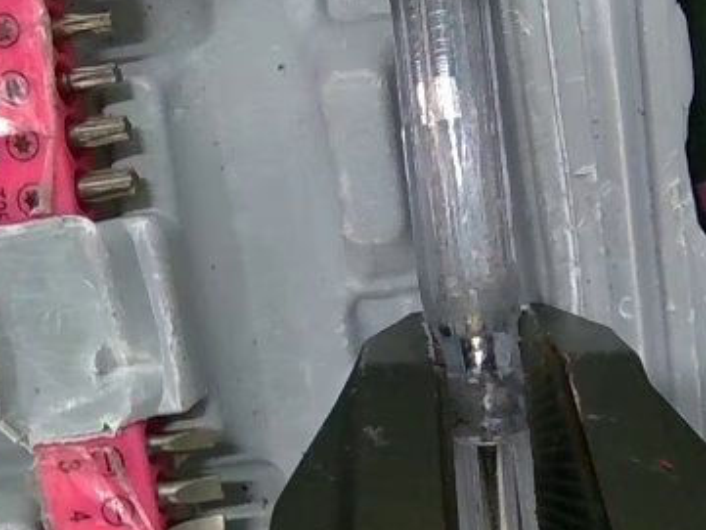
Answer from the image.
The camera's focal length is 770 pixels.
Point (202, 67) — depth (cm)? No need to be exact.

about 12 cm

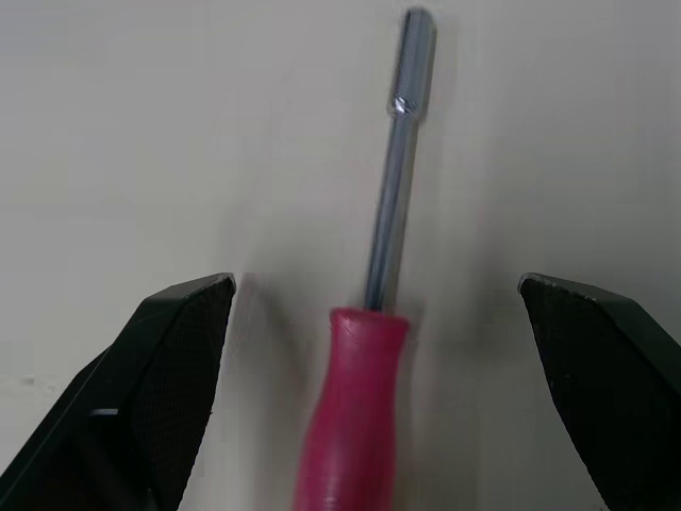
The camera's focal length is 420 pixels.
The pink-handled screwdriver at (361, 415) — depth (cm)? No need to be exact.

about 9 cm

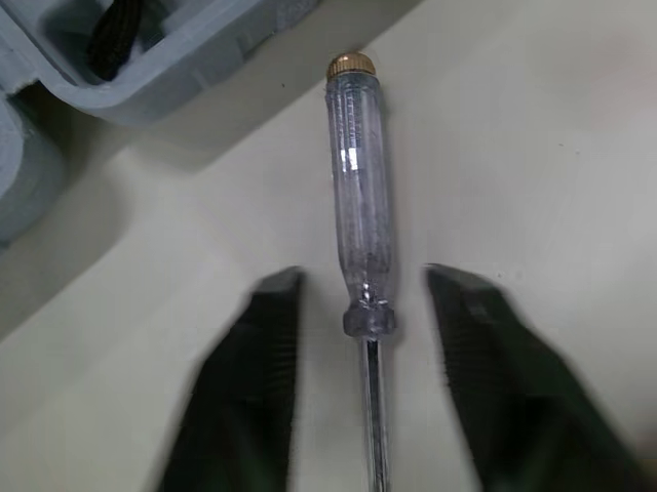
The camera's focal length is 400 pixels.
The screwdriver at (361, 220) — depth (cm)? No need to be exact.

about 9 cm

